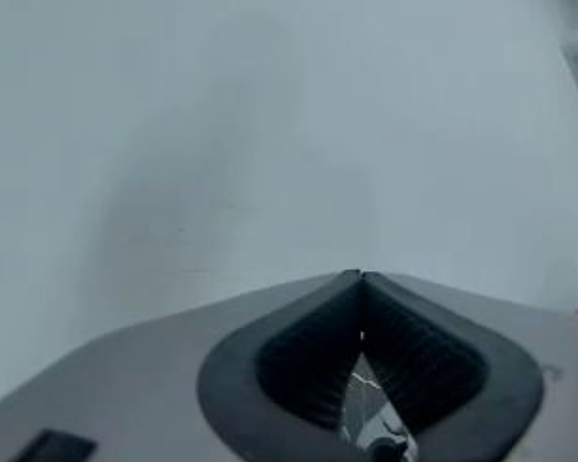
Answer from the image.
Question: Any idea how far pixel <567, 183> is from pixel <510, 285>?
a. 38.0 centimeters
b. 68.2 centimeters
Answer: b.

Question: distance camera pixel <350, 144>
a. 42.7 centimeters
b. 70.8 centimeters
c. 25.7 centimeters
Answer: b.

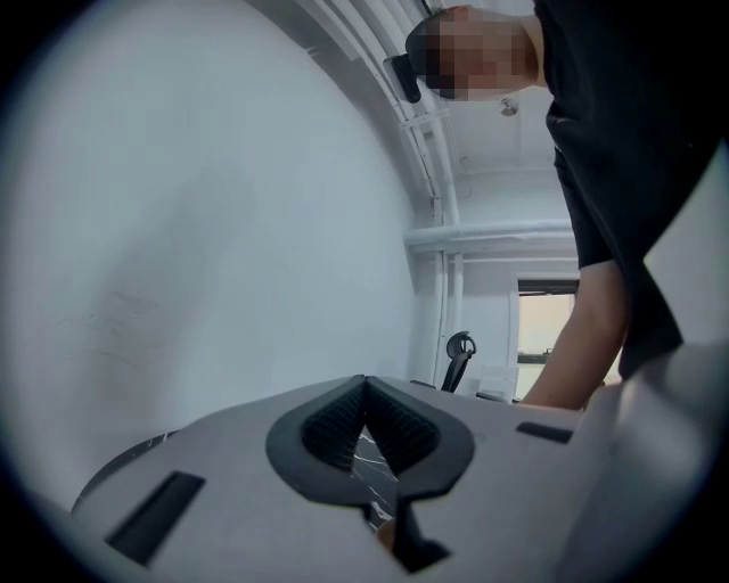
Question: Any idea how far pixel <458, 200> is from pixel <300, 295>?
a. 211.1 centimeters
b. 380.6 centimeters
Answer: a.

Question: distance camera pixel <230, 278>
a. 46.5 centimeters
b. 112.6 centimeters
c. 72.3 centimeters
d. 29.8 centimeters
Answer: a.

